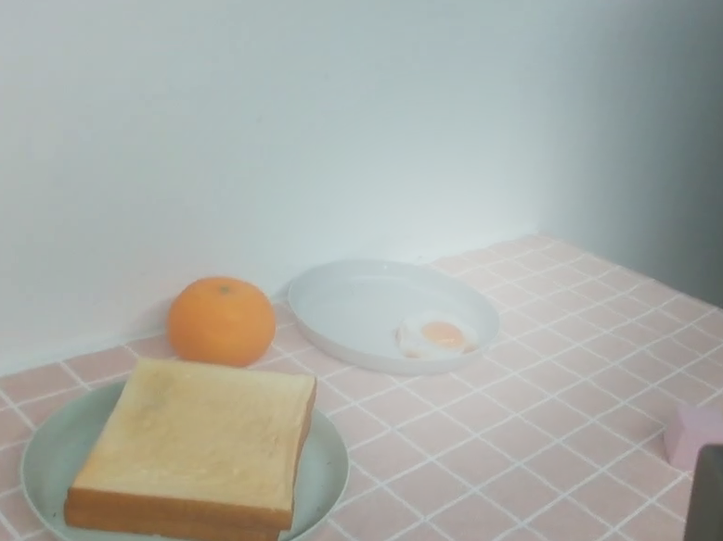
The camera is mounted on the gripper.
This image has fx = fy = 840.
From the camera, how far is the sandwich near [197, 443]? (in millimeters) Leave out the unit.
513

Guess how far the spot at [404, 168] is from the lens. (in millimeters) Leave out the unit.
823

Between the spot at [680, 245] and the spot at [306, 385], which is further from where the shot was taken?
spot at [680, 245]

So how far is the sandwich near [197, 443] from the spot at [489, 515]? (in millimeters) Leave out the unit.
197

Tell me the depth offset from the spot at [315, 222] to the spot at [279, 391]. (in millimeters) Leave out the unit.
-221

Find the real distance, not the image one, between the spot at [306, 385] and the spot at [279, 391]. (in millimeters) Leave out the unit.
19

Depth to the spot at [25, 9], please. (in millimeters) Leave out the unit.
536

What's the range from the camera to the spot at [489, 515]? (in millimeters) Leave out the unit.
554

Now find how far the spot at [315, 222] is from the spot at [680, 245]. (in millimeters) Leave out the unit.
786

